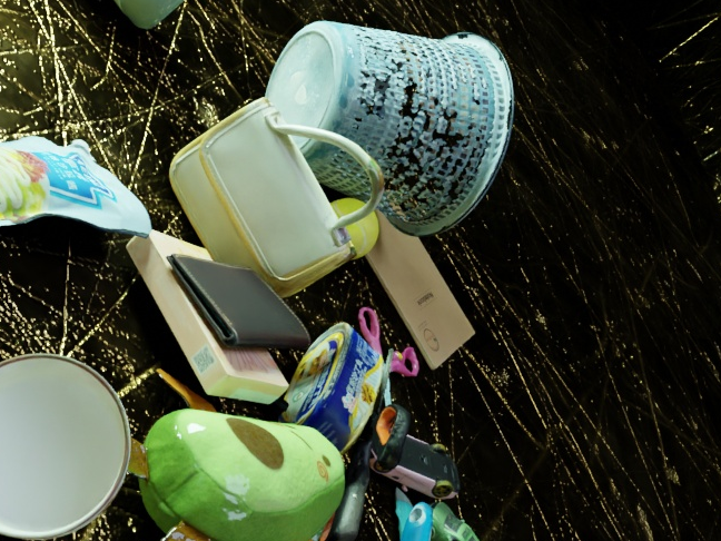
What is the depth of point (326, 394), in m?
0.890
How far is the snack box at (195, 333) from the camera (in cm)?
82.7
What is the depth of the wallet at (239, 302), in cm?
83.3
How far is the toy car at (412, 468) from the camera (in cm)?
99.5
